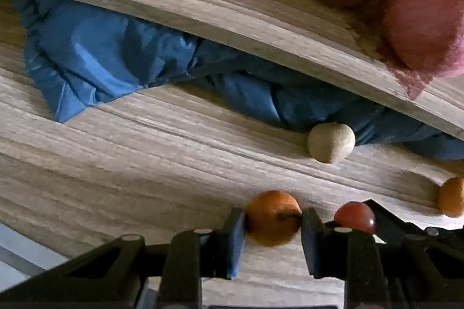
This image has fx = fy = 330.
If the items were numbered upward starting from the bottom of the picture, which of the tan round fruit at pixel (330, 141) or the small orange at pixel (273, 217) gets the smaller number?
the small orange
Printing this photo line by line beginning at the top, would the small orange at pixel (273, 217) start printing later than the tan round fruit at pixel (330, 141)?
yes
